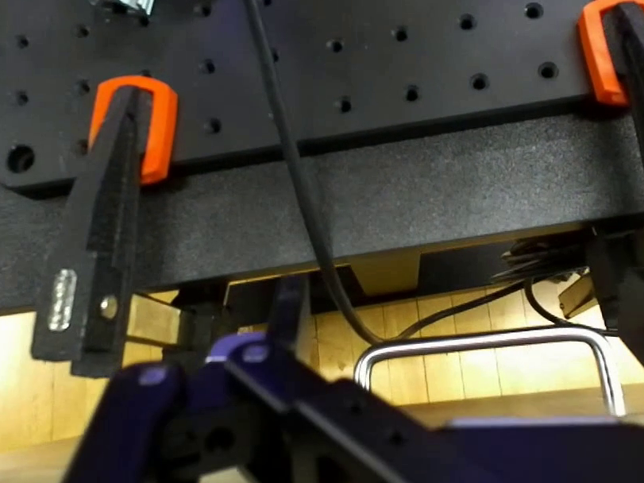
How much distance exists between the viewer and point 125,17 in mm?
235

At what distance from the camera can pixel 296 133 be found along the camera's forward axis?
0.697 feet

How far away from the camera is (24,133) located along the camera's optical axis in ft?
0.75

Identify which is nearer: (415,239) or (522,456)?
(522,456)

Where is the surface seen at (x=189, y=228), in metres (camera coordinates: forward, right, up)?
(0.221, -0.049, 0.005)

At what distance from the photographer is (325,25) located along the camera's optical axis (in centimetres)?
22.1

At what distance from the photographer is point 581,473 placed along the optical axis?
0.279ft

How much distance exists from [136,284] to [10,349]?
3.182ft

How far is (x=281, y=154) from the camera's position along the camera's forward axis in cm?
21.7

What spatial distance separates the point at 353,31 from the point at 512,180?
8.2cm

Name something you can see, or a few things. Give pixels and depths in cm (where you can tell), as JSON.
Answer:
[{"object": "black plate", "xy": [391, 53], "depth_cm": 21.4}, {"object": "handle", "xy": [482, 340]}]

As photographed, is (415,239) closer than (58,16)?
Yes

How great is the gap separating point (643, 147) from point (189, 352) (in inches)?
7.63

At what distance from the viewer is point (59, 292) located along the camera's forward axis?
172 millimetres

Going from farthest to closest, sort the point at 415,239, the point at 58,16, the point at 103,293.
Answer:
the point at 58,16
the point at 415,239
the point at 103,293

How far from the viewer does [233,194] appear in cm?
22.3

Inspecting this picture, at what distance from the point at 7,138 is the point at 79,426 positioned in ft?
2.94

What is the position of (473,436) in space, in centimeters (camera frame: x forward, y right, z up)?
(9.3, 2.5, -3.2)
